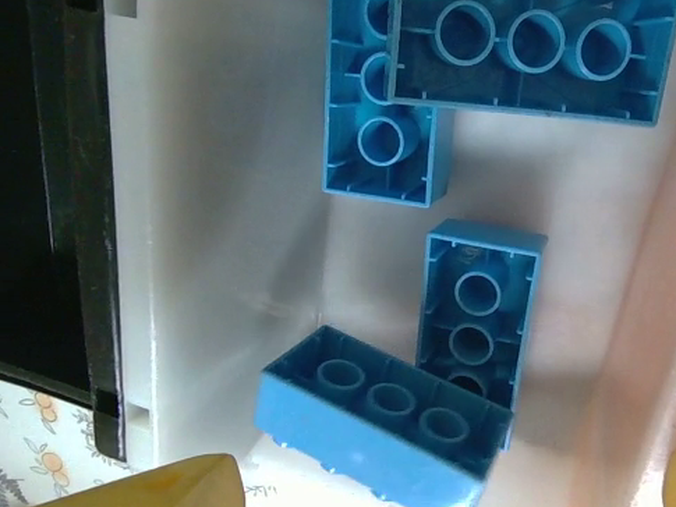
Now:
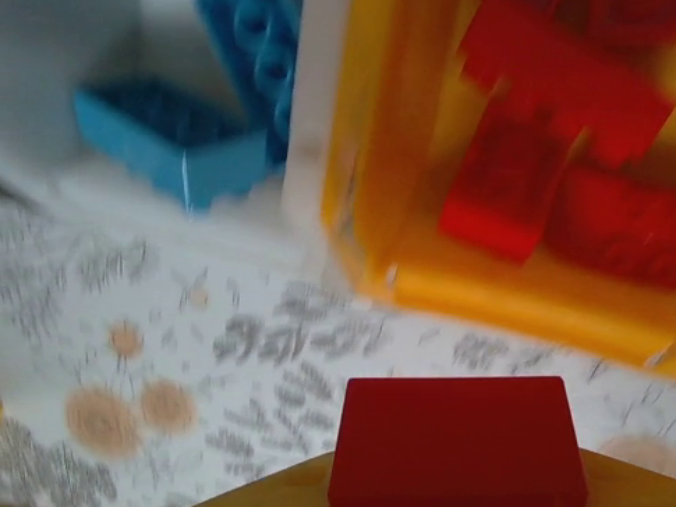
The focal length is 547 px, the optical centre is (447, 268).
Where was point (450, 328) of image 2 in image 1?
out of view
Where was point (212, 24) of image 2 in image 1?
[429, 297]
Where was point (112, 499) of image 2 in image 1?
out of view
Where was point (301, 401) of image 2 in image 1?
out of view
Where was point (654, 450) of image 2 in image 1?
out of view
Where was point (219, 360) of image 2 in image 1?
out of view
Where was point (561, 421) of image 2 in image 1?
on the gripper
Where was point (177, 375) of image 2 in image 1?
out of view
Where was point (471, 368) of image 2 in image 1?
out of view
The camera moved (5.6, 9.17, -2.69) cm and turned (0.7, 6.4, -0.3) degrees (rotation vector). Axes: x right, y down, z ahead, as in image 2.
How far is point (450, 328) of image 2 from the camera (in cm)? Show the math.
Match in image 1: out of view, so can't triangulate
Depth by eye ≈ 22.7 cm
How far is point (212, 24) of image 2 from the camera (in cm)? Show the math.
Match in image 1: (429, 297)
Lens distortion: small
Without the rotation = (429, 297) rotated by (-0.7, -6.4, 0.3) degrees = (367, 304)
Disparity in y = 304 - 24 = 280 px
Pixels from centre = 304 - 268 = 36 px
Depth = (focal length · move down - pixels from centre · move ahead) / disparity = (547 · 9.17 - 36 · (-2.69)) / 280 = (5015.99 - (-96.84)) / 280 = 5112.83 / 280 = 18.3 cm
